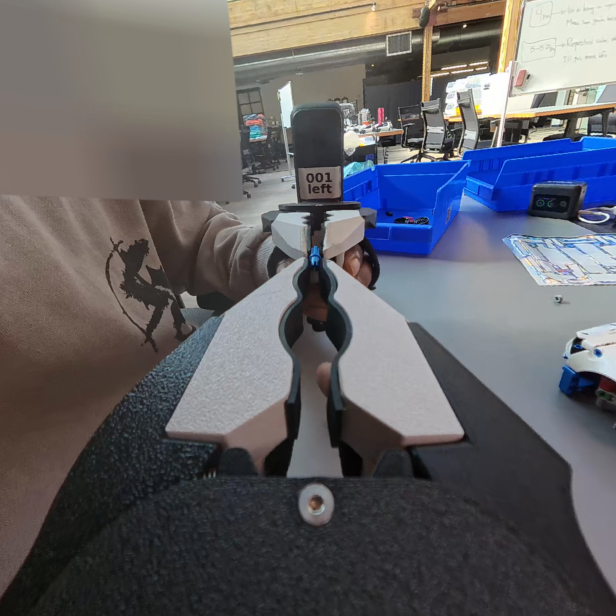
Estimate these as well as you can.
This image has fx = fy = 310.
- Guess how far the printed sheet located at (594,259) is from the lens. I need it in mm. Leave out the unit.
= 394
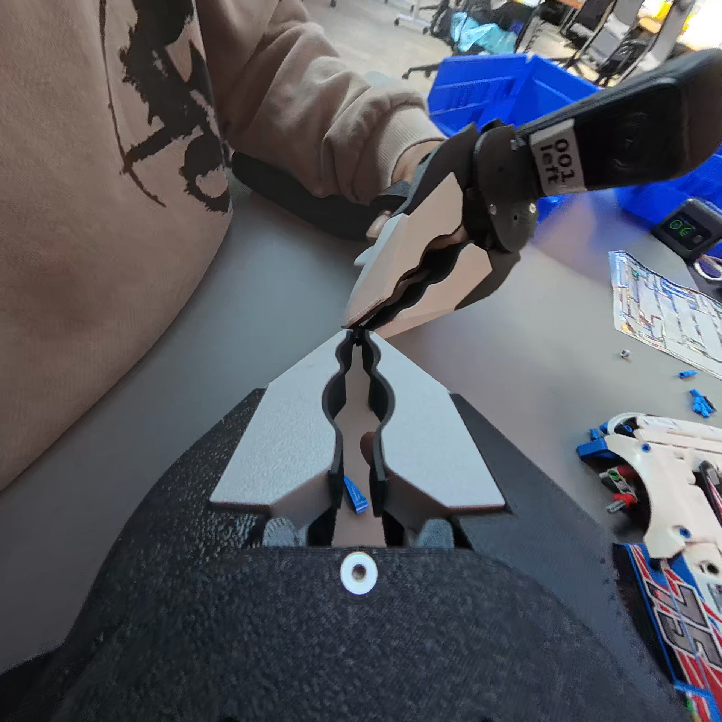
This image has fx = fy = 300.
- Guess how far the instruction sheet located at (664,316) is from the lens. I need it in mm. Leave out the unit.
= 364
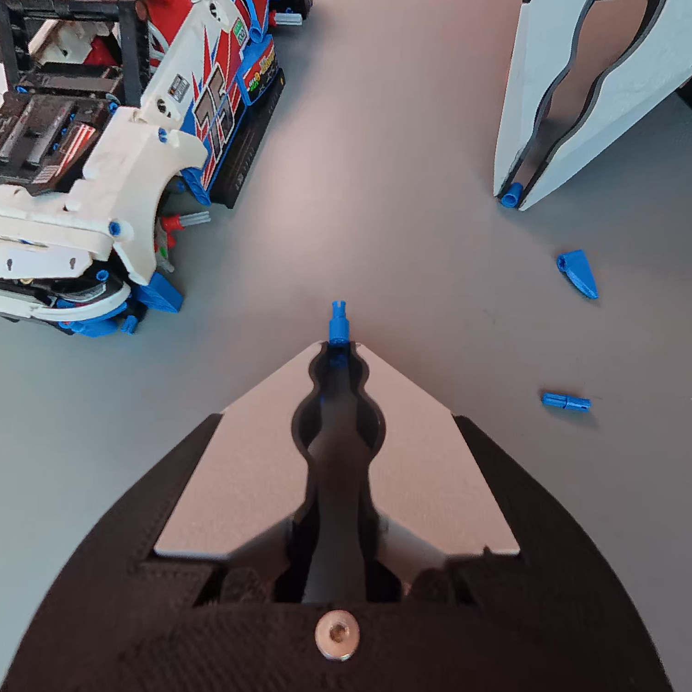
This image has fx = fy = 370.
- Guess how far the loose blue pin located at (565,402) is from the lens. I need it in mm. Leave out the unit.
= 140
